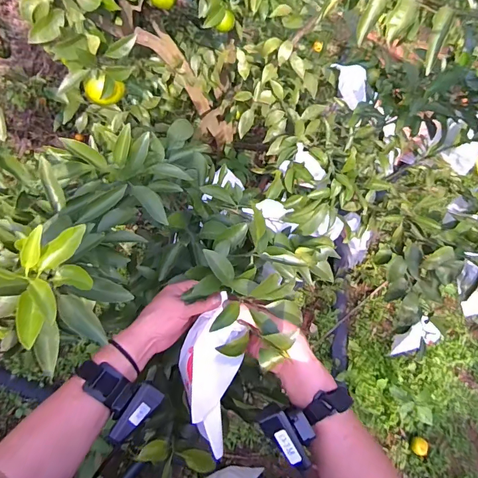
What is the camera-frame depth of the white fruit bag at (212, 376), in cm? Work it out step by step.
Opposite edges: (225, 292), (216, 460)
True size across the line of sight ~ 20.9 cm
Size in pixels = sqrt((225 - 216)**2 + (460 - 292)**2) = 168 px
Focal length ~ 390 px
Distance = focal length * true size / size in pixels = 390 * 20.9 / 168 = 48.5 cm
